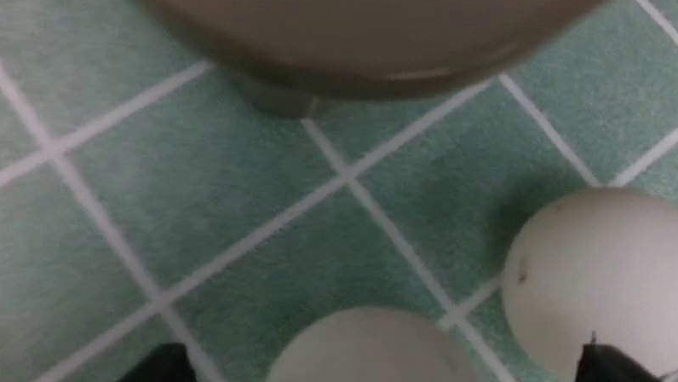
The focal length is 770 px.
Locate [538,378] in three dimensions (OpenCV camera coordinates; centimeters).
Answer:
(4.3, 4.0, 16.4)

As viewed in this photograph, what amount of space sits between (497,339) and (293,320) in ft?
0.147

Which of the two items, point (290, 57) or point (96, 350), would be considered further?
point (96, 350)

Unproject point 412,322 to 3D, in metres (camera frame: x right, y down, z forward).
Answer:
(0.012, 0.022, 0.129)

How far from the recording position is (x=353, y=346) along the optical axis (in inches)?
4.93

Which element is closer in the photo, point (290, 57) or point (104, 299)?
point (290, 57)

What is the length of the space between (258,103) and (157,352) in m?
0.077

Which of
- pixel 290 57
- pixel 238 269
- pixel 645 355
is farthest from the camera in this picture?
pixel 238 269

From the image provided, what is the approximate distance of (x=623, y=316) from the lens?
0.139 metres

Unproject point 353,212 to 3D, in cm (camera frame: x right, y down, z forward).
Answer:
(0.3, 0.5, 17.2)

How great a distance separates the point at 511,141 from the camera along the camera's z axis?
0.606 ft

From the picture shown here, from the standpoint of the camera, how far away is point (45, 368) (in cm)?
15.1

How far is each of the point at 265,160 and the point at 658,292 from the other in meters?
0.086

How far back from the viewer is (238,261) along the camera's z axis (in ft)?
0.538

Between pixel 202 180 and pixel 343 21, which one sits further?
pixel 202 180

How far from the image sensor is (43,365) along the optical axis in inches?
5.95

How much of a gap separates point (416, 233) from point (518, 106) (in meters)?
0.044

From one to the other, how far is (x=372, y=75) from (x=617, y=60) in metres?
0.134

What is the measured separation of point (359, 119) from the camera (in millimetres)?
181

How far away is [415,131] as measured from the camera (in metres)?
0.182

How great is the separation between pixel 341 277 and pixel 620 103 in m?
0.087

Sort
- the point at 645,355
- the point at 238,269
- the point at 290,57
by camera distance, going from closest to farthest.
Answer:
the point at 290,57 < the point at 645,355 < the point at 238,269

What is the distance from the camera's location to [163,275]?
0.161 meters
